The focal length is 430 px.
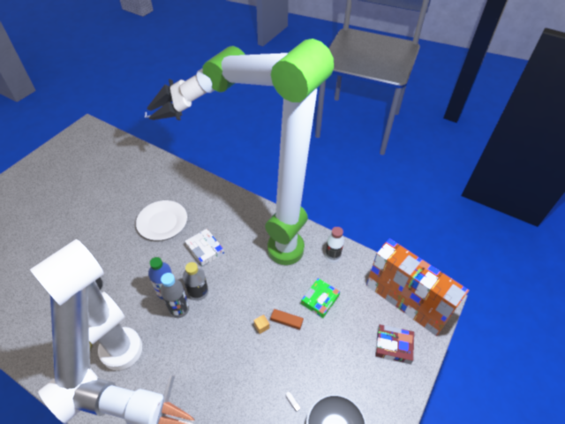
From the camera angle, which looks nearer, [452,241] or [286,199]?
[286,199]

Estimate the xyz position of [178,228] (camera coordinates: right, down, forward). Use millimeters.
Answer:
(-310, 49, 1290)

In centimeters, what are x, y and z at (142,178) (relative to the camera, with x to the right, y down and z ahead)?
(-46.5, -11.0, 143.4)

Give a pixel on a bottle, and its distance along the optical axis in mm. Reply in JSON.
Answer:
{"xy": [195, 282], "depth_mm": 1086}

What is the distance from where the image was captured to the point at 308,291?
1143 millimetres

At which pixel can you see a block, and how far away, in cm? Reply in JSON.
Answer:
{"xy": [287, 319], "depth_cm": 110.3}

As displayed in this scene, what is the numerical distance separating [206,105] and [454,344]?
6.255 ft

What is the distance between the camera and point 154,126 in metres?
2.535

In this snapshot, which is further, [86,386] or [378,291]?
[378,291]

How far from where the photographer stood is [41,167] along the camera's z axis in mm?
1463

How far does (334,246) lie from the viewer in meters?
1.170

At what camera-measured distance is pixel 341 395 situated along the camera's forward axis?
96.9 cm

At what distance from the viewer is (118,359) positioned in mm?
1016

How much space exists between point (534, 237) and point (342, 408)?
5.087ft

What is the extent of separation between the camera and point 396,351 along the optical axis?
104.6cm

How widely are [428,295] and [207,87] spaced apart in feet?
2.434

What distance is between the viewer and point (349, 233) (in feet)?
6.748

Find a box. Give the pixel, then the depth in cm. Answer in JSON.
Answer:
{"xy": [320, 298], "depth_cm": 113.2}

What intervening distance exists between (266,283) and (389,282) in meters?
0.331
